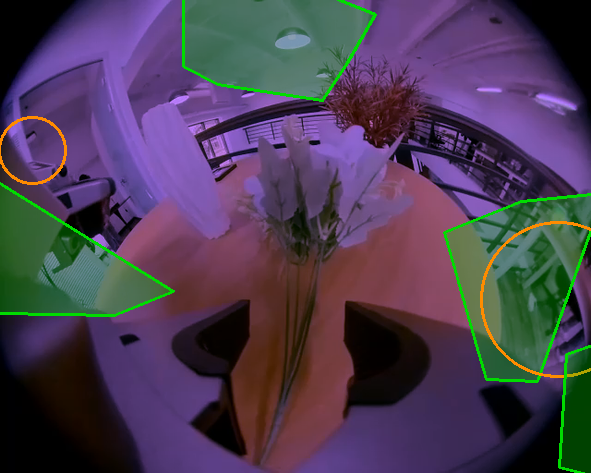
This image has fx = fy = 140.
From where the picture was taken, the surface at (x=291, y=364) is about 9 centimetres away.
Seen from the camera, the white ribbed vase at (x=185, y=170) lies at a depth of 13 centimetres.
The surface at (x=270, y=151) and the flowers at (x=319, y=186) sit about 5 centimetres from each other.
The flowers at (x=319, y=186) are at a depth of 10 centimetres.
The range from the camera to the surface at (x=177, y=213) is 32 centimetres.
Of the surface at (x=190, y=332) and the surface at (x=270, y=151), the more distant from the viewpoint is the surface at (x=270, y=151).
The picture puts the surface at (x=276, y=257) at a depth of 17 centimetres.
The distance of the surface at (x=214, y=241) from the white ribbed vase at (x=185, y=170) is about 12 centimetres.
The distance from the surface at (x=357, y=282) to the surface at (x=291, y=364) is 10 centimetres.
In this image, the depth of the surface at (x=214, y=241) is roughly 21 centimetres.
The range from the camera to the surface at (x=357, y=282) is 13 centimetres.
